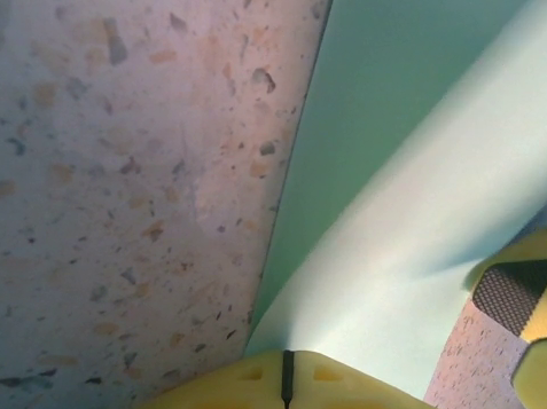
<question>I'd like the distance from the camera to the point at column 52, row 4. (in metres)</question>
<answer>0.044</answer>
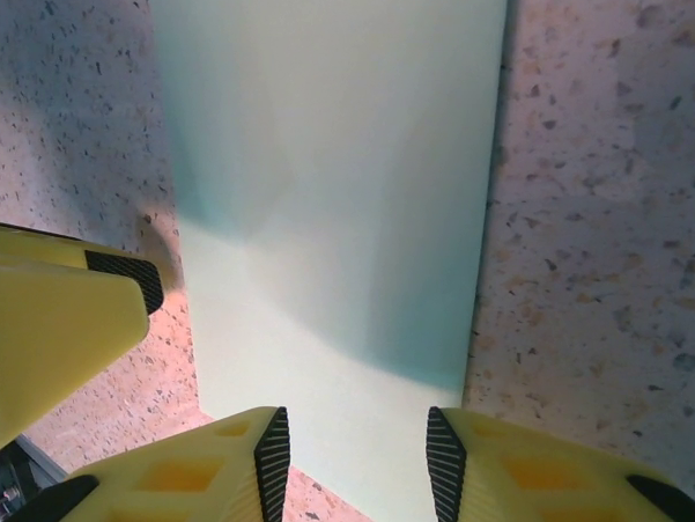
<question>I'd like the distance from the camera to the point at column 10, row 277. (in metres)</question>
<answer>0.082</answer>
